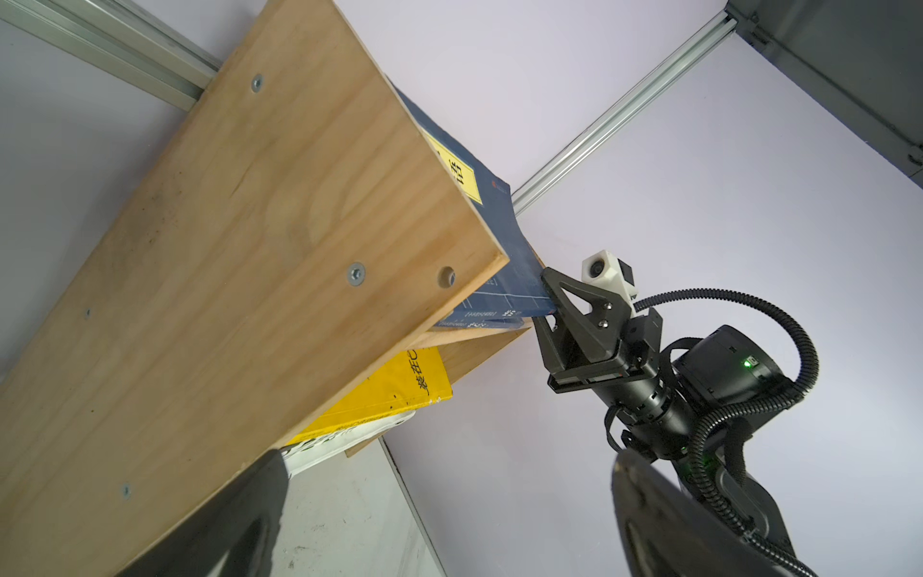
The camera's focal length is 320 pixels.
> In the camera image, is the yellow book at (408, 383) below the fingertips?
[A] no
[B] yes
A
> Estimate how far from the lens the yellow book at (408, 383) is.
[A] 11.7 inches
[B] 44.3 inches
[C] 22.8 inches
A
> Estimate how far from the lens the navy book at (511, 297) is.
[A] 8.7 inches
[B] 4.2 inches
A
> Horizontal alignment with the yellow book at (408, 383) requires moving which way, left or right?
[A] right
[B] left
B
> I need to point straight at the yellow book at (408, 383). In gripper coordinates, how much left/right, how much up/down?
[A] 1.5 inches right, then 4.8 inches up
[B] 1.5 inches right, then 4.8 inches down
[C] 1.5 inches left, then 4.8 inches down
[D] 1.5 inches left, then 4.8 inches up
C
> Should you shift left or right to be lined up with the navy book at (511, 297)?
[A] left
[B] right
B
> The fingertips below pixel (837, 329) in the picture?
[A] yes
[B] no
A
